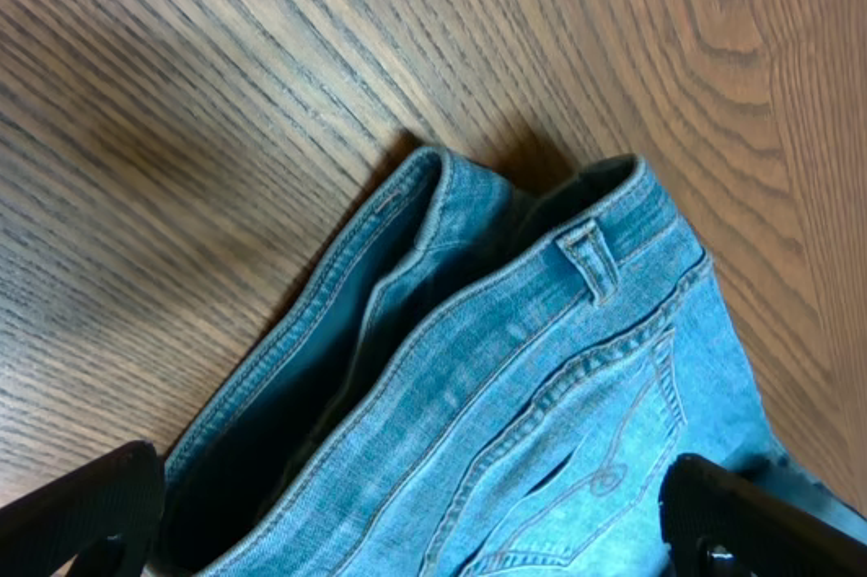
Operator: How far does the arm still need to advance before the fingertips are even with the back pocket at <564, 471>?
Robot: About 11.2 cm.
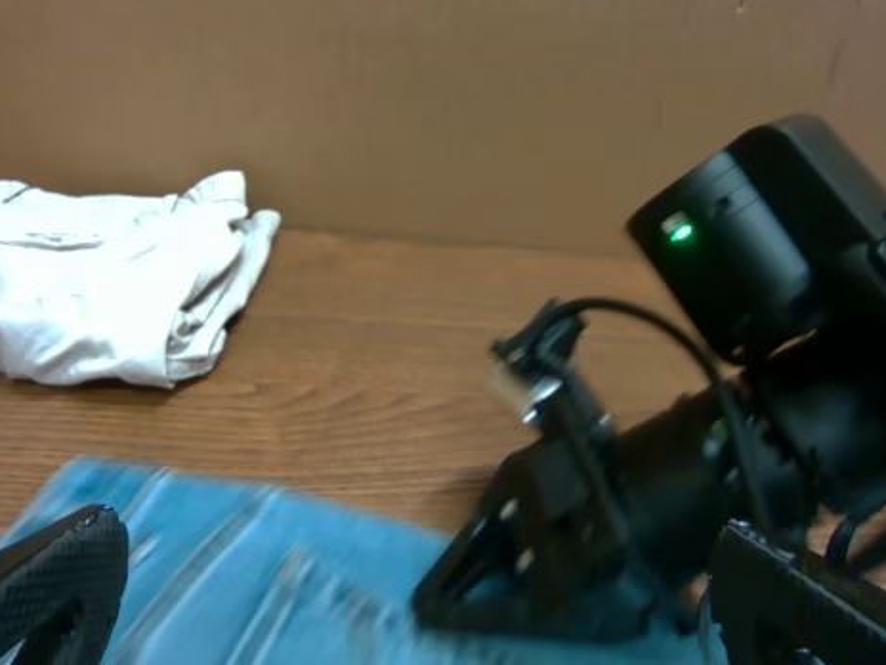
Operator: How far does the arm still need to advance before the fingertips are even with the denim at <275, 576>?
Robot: About 12.6 cm.
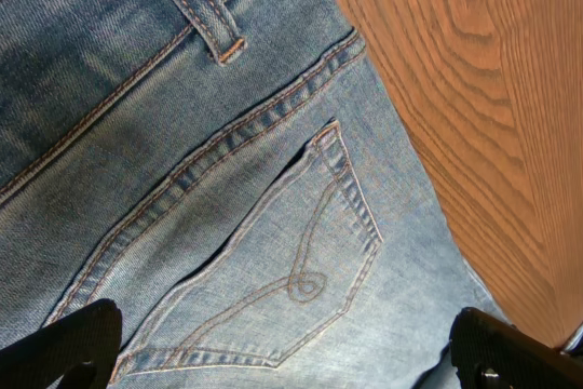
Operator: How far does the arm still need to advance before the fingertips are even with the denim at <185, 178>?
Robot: About 7.2 cm.
